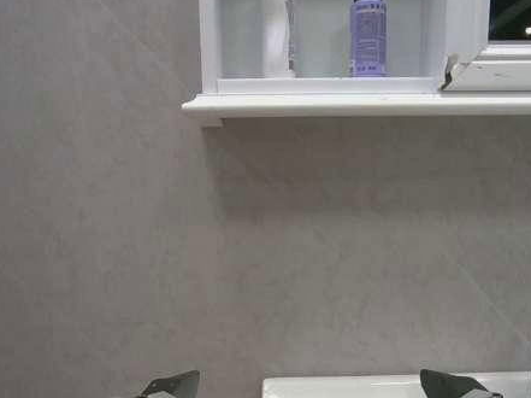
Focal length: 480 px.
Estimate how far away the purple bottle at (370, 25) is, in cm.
56.2
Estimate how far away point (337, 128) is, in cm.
65.5
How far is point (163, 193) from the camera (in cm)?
67.2
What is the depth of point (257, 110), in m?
0.532
